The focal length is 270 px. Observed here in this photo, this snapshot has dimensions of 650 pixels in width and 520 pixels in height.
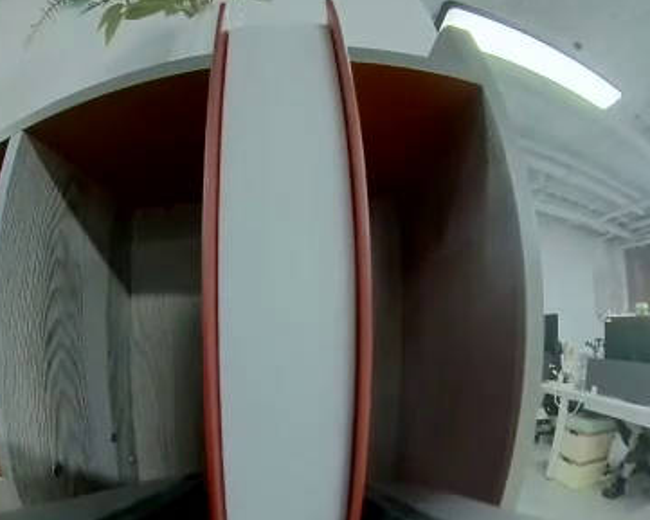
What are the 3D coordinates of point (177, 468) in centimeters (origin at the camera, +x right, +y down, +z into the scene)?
(-12.4, 17.8, 16.5)

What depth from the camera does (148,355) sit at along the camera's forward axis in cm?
18.7

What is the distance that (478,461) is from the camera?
108 millimetres

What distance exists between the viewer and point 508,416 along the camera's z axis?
99 mm

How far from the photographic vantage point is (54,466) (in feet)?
0.260

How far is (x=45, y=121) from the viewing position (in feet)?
0.333

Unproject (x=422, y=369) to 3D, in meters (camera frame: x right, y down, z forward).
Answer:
(0.073, 0.075, 0.186)

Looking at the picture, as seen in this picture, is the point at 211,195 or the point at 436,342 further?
the point at 436,342

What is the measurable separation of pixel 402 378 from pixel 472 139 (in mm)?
175

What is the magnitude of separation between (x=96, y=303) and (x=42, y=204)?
0.081 m

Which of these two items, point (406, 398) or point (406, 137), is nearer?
point (406, 137)

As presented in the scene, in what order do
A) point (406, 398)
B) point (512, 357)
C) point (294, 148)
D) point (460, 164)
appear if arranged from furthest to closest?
point (406, 398), point (460, 164), point (512, 357), point (294, 148)

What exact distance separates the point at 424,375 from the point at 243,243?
0.172 metres

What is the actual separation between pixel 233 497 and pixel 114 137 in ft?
0.620

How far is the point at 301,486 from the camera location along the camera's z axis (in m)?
0.048

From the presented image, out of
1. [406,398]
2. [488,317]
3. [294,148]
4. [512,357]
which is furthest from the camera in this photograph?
[406,398]

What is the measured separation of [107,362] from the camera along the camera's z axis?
0.513ft

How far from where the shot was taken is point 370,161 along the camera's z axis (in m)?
0.195

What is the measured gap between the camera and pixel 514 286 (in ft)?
0.376

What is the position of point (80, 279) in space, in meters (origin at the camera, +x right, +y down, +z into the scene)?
(-0.165, 0.003, 0.142)

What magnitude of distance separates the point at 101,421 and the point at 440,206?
11.32 inches

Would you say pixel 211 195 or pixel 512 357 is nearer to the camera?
pixel 211 195
